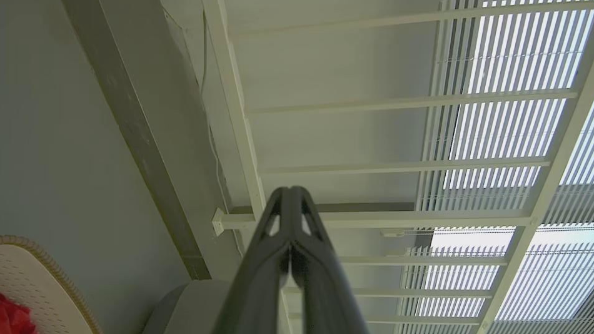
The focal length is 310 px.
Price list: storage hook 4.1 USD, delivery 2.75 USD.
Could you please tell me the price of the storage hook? 4.1 USD
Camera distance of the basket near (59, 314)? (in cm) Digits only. 40.2
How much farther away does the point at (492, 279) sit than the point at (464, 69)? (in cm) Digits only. 28.0
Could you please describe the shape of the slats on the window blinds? The slats are long, thin and straight.
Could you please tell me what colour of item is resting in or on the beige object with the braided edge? A red item
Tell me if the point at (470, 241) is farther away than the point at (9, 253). yes
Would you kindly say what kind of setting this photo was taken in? It was taken indoors, in a room with plain grey surfaces.
